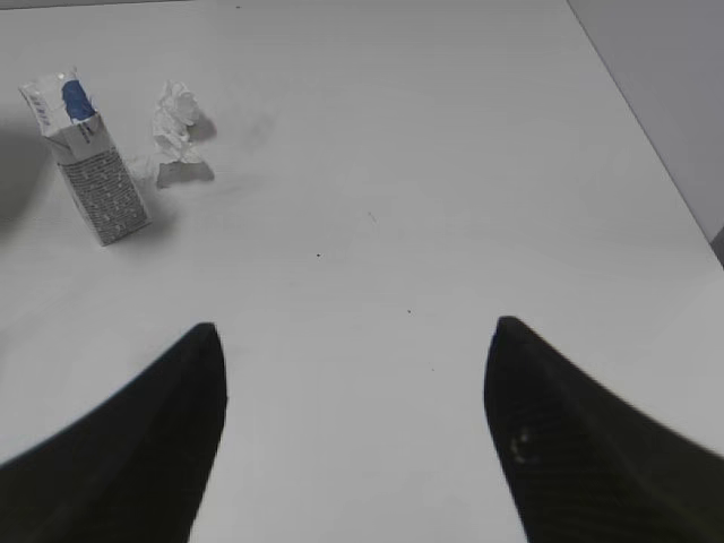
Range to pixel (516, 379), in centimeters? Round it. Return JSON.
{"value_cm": 10}
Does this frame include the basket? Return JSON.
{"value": false}
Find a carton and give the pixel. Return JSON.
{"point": [101, 181]}
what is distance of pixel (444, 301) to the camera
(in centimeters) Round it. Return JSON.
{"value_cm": 38}
